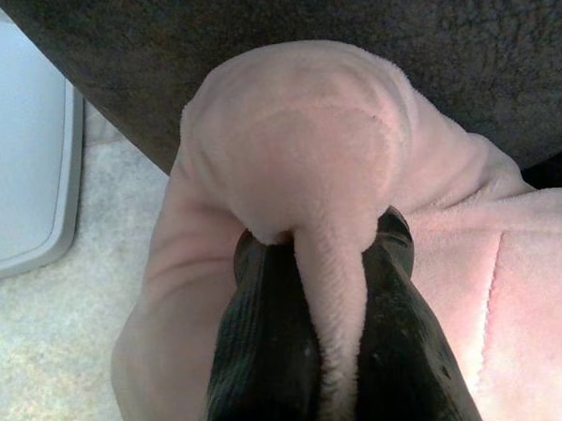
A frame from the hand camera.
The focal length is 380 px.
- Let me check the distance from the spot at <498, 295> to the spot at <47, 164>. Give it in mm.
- roughly 353 mm
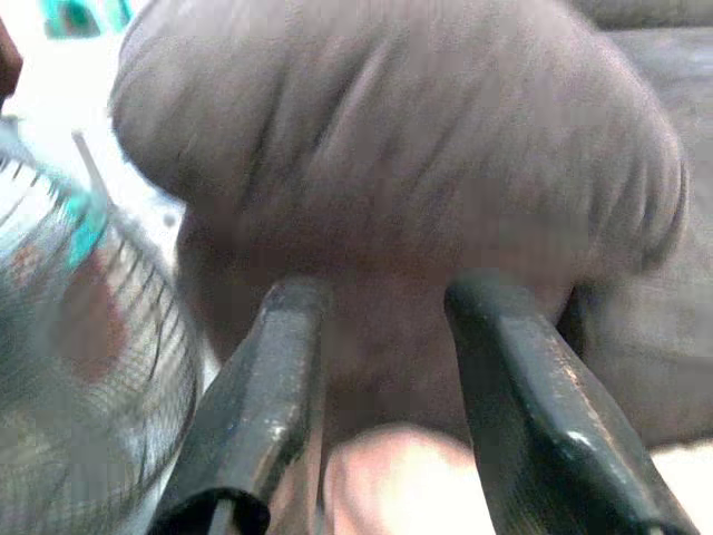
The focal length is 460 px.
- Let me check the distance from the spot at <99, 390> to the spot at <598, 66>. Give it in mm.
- roughly 337 mm
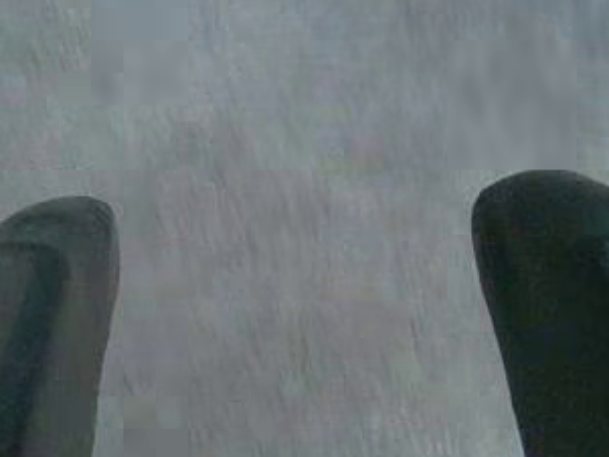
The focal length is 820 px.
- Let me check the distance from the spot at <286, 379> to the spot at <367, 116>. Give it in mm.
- roughly 87 mm
